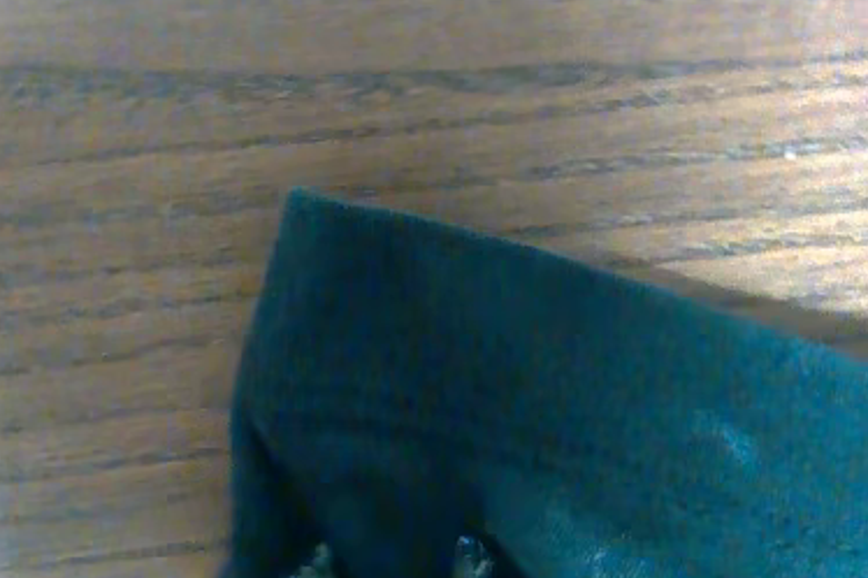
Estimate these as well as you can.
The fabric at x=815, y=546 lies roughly 5.7 cm from the fingertips.
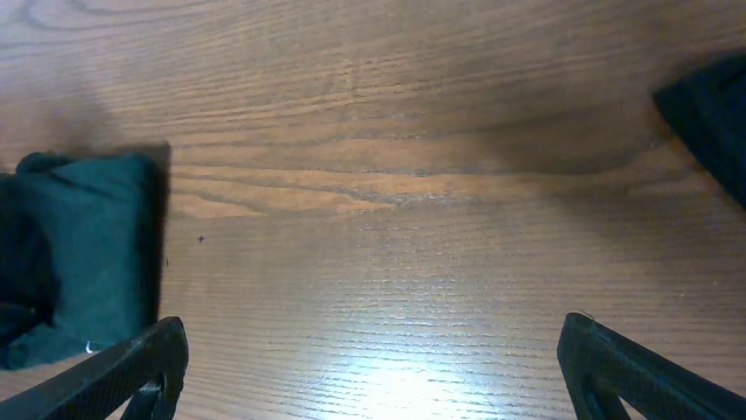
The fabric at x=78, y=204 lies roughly 33.8 cm from the fingertips.
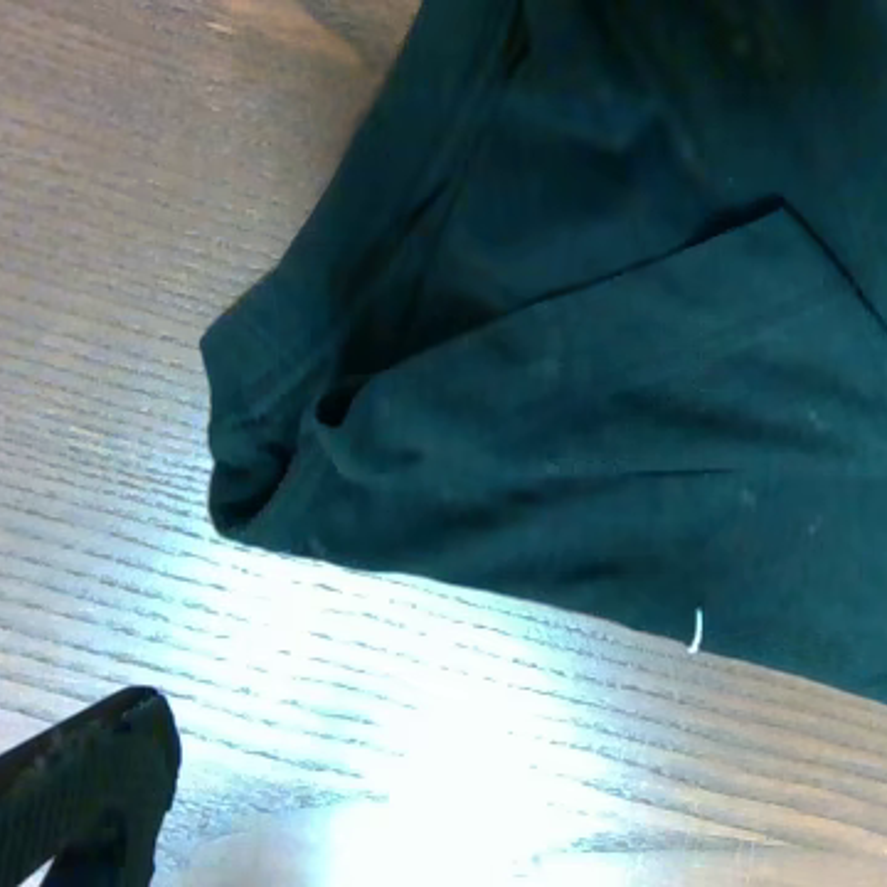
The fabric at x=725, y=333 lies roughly 13.4 cm from the fingertips.
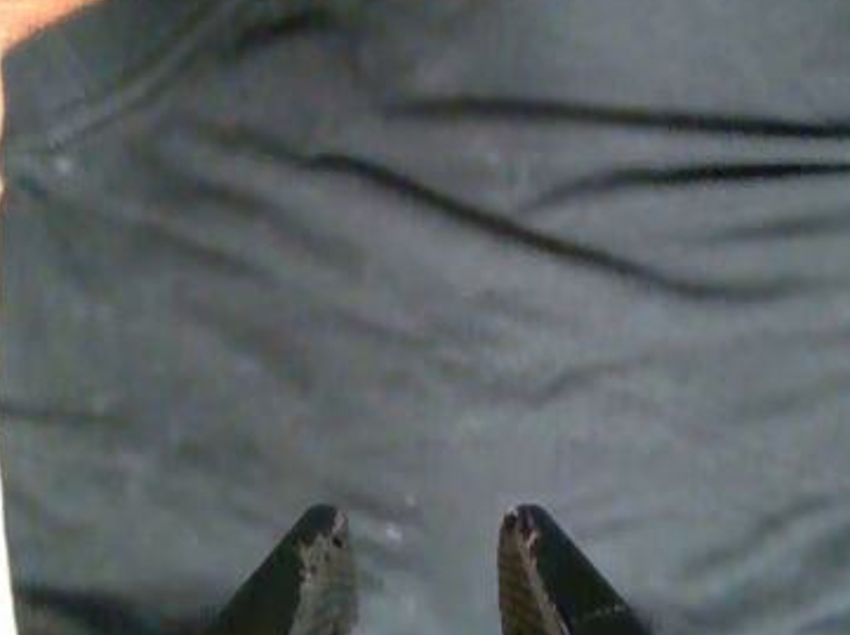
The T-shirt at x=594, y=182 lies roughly 15.3 cm from the fingertips.
